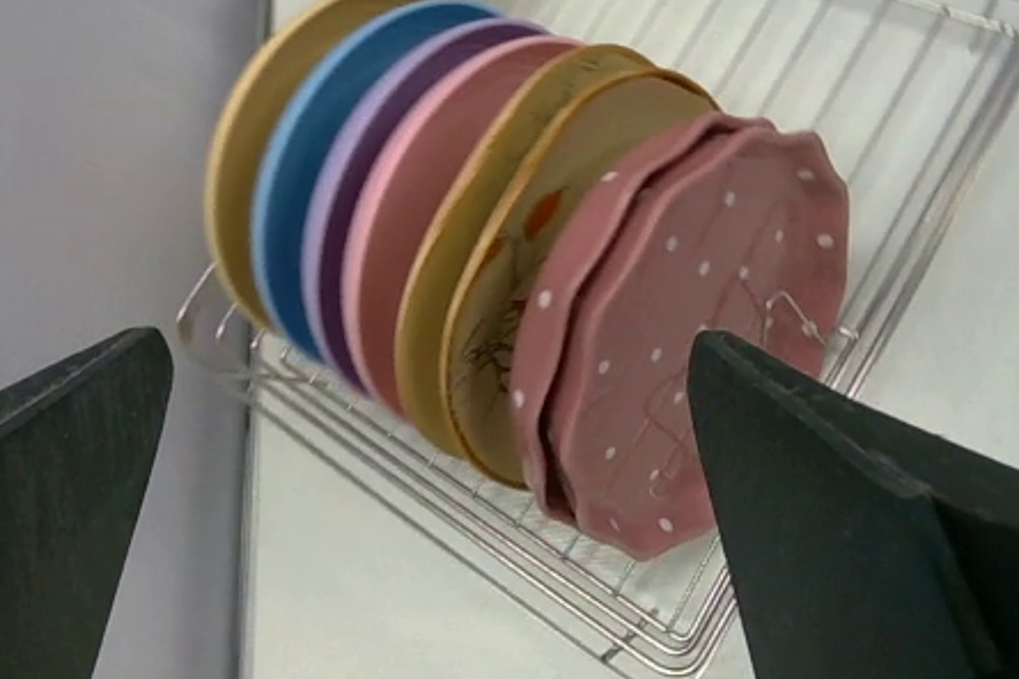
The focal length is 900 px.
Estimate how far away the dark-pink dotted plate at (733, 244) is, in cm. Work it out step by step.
Physical size ≈ 18.6 cm
Edge pixels: (580, 526), (819, 139)
Size in the image = √((819 − 580)² + (526 − 139)²) = 455 px
Depth = focal length × physical size ÷ size in the image = 900 × 18.6 ÷ 455 = 36.8 cm
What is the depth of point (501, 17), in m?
0.429
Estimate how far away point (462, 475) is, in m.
0.503
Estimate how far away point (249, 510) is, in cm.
54.5
